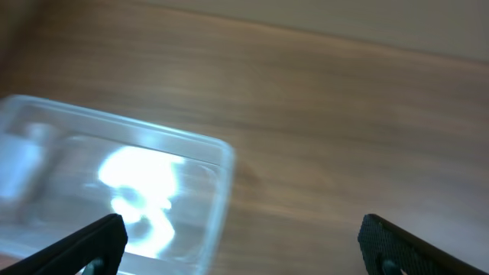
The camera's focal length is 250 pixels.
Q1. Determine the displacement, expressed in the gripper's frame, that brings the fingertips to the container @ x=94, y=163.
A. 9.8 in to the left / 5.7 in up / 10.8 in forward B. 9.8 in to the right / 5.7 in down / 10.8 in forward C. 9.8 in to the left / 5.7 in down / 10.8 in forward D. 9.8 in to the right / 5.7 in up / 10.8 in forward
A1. C.

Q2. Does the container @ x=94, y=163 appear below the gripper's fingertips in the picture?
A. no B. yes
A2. A.

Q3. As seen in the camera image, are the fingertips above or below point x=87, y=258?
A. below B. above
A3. B.

